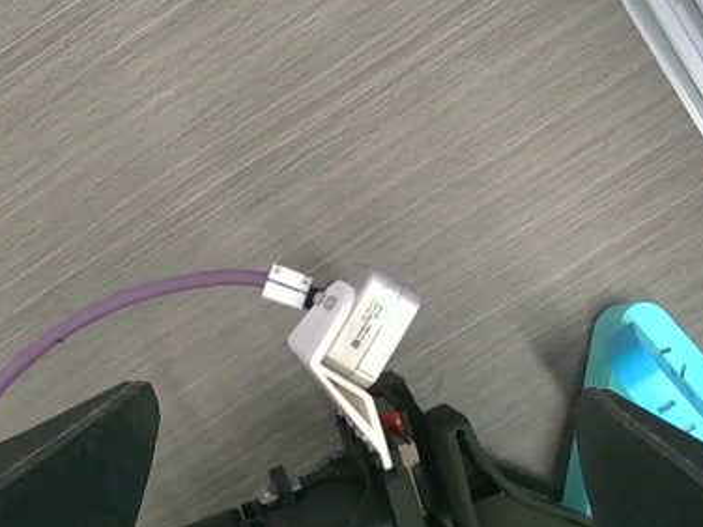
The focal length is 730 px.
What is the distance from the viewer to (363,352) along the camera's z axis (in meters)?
0.27

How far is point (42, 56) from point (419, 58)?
20.2cm

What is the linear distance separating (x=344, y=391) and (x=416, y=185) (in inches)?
5.81

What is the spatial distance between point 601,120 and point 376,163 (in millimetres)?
119

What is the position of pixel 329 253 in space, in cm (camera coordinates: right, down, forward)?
(-1.1, -0.5, 38.7)

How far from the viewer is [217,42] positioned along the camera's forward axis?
1.302ft

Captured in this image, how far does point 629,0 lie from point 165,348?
0.31m

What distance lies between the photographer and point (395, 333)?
0.27m

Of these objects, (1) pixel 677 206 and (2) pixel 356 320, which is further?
(1) pixel 677 206

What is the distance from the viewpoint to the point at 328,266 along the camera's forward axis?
387 mm

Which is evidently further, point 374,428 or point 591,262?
point 591,262

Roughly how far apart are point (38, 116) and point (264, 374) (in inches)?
7.25

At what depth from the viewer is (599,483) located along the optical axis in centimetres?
12.8

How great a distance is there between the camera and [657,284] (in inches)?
14.77

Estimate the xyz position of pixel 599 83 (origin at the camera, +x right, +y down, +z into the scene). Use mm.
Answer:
(129, -94, 382)

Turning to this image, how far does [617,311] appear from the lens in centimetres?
36.0

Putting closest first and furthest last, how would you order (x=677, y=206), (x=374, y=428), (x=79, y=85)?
1. (x=374, y=428)
2. (x=677, y=206)
3. (x=79, y=85)

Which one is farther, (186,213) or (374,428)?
(186,213)

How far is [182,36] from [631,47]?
236 millimetres

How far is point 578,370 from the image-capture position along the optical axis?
37.7 cm

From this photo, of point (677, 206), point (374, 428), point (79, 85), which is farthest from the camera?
point (79, 85)

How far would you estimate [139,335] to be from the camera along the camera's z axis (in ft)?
1.28

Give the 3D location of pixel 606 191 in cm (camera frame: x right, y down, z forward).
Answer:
(13.3, -3.7, 37.9)
